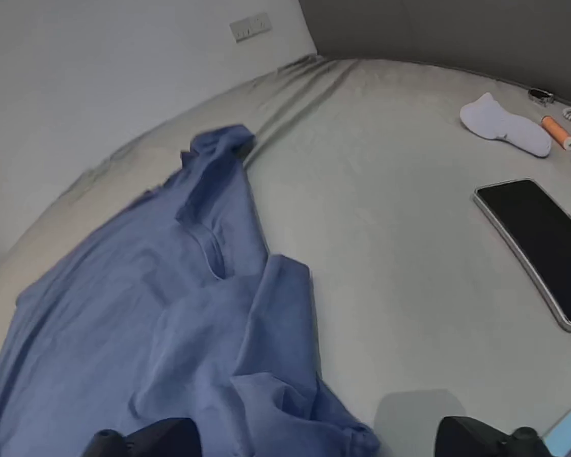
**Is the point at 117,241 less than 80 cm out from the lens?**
yes

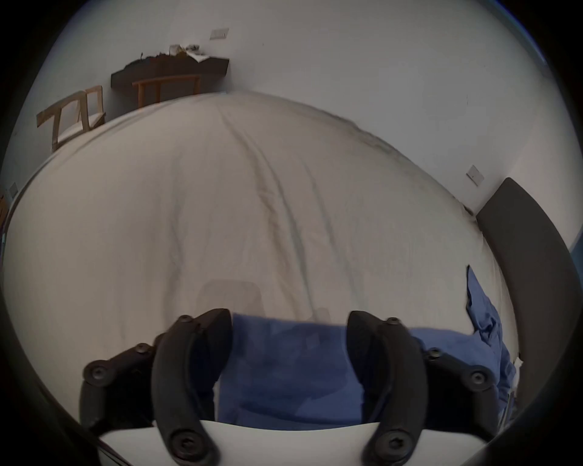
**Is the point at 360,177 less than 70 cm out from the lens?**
yes

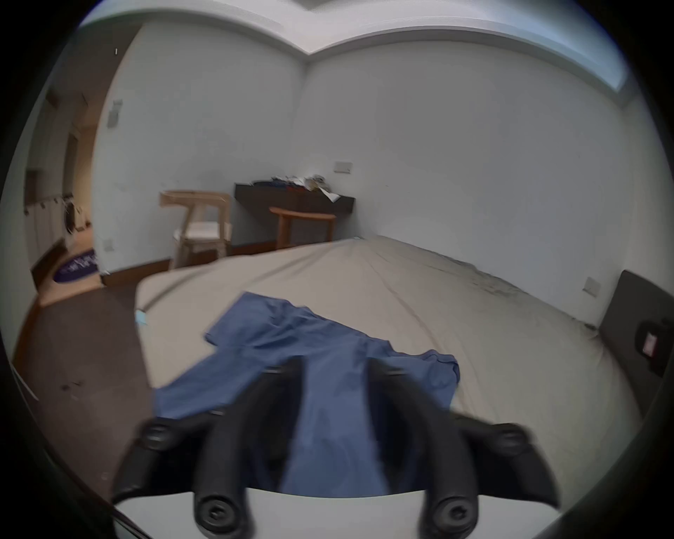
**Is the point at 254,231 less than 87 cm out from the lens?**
no

